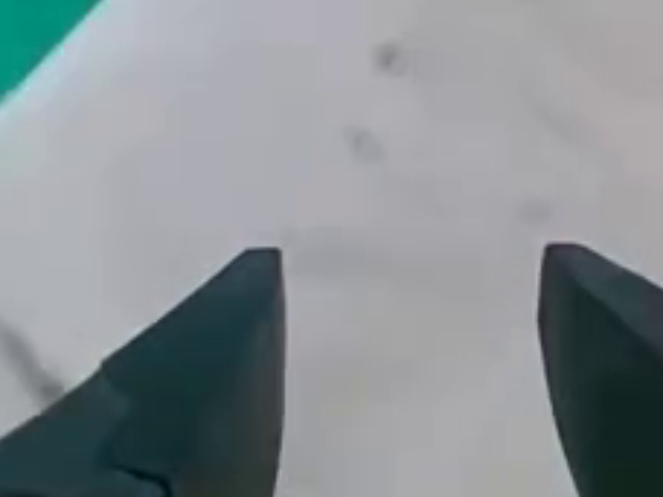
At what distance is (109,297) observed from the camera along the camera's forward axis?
260 millimetres

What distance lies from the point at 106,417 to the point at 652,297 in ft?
0.169

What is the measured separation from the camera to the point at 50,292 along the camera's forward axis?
26.3 centimetres

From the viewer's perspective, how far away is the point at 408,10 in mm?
268

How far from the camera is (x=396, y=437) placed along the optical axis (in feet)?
0.817

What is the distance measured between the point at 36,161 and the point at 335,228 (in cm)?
8.8

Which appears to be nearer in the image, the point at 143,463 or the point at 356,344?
the point at 143,463

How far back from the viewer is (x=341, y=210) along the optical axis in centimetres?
25.9

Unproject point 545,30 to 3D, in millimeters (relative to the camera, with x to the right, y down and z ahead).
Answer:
(60, -61, 260)

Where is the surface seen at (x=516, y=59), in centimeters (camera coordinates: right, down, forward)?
(5.2, -5.3, 26.1)

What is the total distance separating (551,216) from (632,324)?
172 millimetres

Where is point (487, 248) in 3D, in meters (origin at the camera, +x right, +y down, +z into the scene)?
(0.041, -0.001, 0.254)

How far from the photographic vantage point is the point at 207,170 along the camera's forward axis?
0.862ft

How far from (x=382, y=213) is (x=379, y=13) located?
59mm

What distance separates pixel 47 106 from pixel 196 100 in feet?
0.144

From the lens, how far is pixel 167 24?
270 mm

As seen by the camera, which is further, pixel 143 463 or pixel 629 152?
pixel 629 152

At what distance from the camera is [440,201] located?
0.257 m

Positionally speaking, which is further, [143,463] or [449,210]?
[449,210]

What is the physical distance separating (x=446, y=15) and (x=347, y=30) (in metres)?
0.029

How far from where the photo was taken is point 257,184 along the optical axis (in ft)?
0.858
